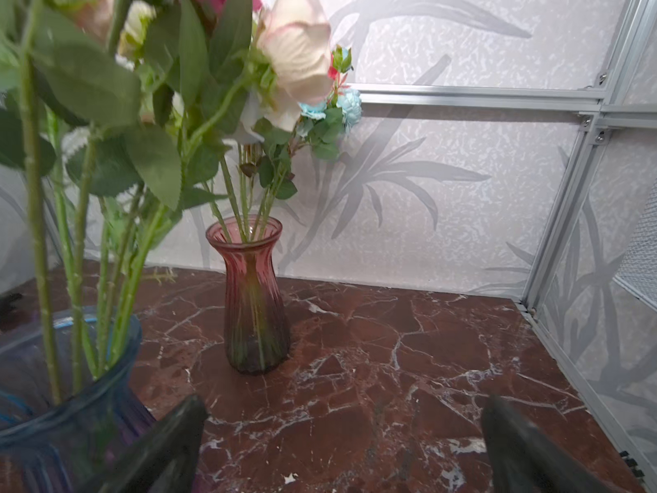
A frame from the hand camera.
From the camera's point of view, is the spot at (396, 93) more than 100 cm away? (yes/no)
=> No.
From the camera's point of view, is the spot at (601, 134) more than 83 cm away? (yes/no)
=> No.
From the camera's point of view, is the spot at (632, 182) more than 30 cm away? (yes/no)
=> Yes.
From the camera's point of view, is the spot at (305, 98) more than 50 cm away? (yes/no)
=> No.
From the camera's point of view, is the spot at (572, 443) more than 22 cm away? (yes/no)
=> Yes.
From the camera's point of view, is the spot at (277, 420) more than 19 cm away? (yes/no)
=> Yes.
